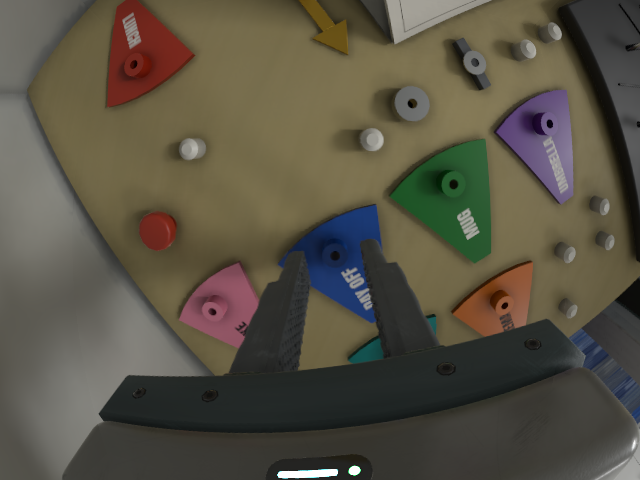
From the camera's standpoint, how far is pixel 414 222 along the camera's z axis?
226mm

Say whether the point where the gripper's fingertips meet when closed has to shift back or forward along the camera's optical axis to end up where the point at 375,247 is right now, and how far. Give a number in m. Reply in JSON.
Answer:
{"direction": "back", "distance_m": 0.024}

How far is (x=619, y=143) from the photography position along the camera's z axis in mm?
184

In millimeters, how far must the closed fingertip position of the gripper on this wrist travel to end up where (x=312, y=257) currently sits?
29

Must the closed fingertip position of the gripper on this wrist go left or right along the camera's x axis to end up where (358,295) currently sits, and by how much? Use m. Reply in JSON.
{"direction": "right", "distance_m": 0.020}

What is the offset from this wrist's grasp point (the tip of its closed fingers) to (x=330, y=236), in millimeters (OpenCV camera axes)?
(-2, -17, 19)

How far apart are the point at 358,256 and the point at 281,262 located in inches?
2.25

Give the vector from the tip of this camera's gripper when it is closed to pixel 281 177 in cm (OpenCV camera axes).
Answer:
(-3.7, -5.9, 1.2)

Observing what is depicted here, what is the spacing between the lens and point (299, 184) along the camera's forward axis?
0.723 ft

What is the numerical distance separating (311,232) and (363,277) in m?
0.052

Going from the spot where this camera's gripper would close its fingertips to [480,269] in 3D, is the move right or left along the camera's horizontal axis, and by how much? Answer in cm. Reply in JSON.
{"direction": "right", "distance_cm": 12.2}

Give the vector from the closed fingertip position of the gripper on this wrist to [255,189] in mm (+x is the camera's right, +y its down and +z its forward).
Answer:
(-56, -51, 15)

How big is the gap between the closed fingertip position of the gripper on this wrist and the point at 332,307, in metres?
0.058

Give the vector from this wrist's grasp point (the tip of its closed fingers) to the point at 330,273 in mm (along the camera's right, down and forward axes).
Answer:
(-2, 10, 28)

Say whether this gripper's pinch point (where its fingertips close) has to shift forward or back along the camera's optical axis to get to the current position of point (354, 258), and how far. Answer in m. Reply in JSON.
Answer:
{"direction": "forward", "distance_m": 0.023}

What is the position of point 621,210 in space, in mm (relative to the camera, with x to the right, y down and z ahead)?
(303, -30, 213)

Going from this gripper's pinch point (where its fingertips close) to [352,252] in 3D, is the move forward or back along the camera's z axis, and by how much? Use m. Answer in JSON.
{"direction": "forward", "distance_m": 0.022}

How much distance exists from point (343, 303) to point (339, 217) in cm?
6.9

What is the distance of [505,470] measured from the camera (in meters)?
0.036

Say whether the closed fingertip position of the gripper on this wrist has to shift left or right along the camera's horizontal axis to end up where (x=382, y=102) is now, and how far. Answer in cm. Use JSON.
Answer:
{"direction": "right", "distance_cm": 3.3}
